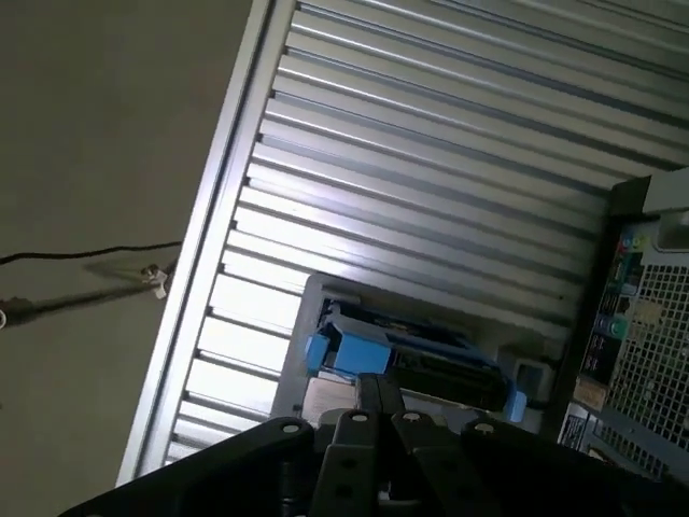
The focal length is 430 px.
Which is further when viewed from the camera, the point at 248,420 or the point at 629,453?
the point at 248,420

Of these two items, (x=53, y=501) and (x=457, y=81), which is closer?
(x=457, y=81)

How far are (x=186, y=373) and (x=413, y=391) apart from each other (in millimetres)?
235

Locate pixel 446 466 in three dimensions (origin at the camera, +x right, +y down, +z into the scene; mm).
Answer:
(21, 42, 87)

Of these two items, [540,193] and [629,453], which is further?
[540,193]

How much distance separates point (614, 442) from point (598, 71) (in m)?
0.31

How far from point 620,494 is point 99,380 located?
4.359 feet

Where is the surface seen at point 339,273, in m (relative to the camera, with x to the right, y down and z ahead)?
(-0.005, 0.008, 0.373)

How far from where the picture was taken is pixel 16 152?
1.15 meters

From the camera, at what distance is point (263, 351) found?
375mm

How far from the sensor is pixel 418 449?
0.10 metres

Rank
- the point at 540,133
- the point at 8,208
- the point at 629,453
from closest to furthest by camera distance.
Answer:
the point at 629,453 < the point at 540,133 < the point at 8,208

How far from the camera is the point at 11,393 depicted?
1160 mm

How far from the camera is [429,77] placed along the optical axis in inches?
14.58

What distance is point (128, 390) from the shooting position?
1155 mm

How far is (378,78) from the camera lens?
370mm

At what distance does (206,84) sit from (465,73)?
96.0 cm

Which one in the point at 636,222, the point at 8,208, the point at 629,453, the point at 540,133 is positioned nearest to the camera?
the point at 629,453

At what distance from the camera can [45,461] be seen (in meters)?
1.17

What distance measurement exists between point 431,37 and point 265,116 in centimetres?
16.1

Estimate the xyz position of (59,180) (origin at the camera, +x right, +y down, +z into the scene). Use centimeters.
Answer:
(-77.9, -22.7, 114.9)

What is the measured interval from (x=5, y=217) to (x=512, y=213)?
1327 millimetres

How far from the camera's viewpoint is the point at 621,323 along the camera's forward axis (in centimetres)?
32.8
